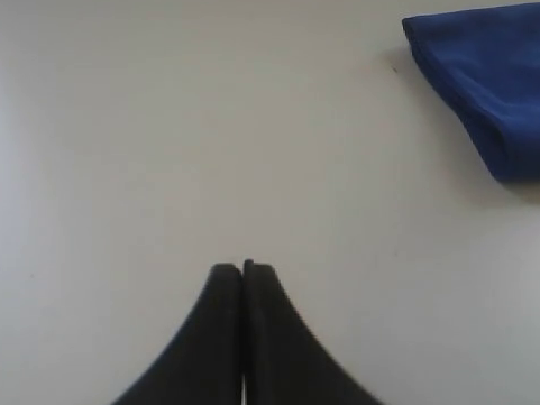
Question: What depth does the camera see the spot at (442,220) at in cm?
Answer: Approx. 31cm.

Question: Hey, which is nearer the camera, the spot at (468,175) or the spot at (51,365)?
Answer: The spot at (51,365).

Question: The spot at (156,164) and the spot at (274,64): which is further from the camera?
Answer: The spot at (274,64).

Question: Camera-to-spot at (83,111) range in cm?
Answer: Approx. 37cm.

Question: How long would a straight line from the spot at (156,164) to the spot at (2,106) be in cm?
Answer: Approx. 13cm.

